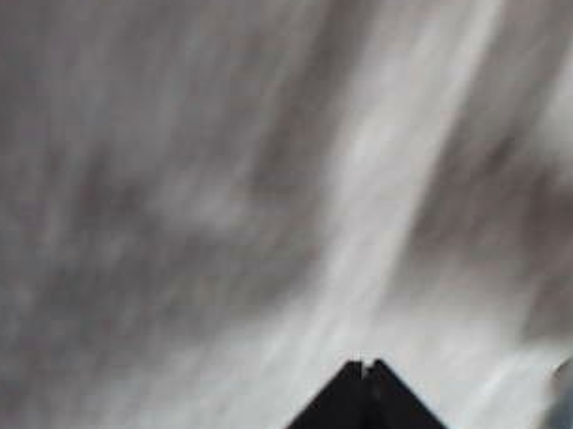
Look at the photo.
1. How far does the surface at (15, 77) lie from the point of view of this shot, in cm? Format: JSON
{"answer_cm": 9.6}
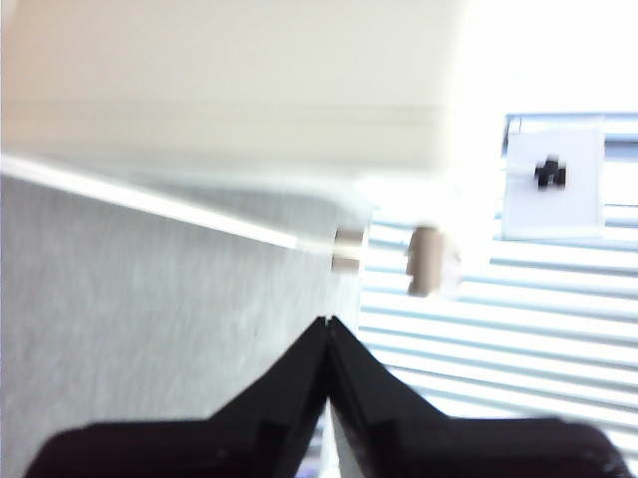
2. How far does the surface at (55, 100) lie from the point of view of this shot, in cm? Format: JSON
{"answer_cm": 12.3}
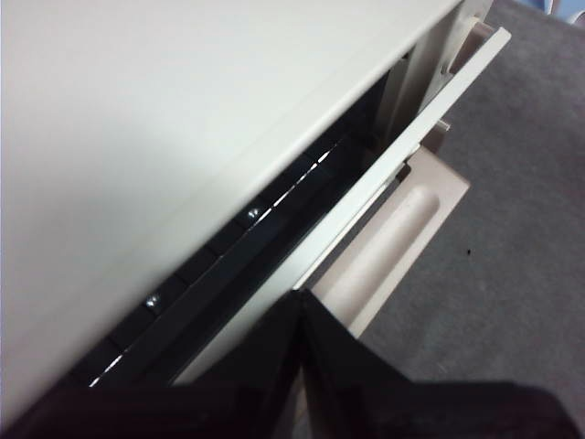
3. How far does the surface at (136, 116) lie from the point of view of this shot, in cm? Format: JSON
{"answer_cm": 14.0}
